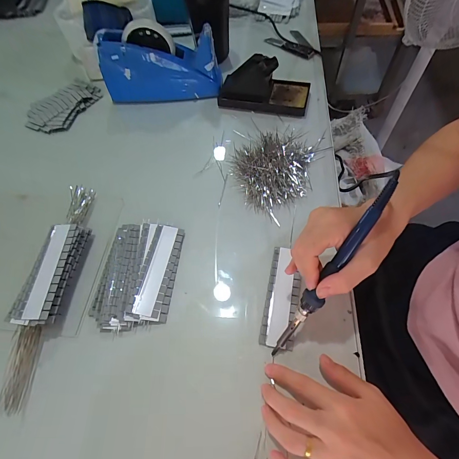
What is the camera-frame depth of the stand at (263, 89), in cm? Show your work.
Opposite edges: (224, 81), (309, 93)
True size across the view ≈ 15.4 cm
Apparent size = sqrt((309 - 224)^2 + (93 - 81)^2) = 86 px
Focal length ≈ 290 px
Distance from the camera = focal length * true size / apparent size = 290 * 15.4 / 86 = 51.9 cm
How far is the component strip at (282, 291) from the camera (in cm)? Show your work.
Opposite edges: (290, 249), (273, 348)
True size across the view ≈ 12.5 cm
Apparent size = sqrt((290 - 273)^2 + (348 - 249)^2) = 100 px
Distance from the camera = focal length * true size / apparent size = 290 * 12.5 / 100 = 36.2 cm
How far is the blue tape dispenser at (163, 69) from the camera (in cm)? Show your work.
Opposite edges: (99, 69), (217, 60)
True size across the view ≈ 21.5 cm
Apparent size = sqrt((217 - 99)^2 + (69 - 60)^2) = 118 px
Distance from the camera = focal length * true size / apparent size = 290 * 21.5 / 118 = 52.8 cm
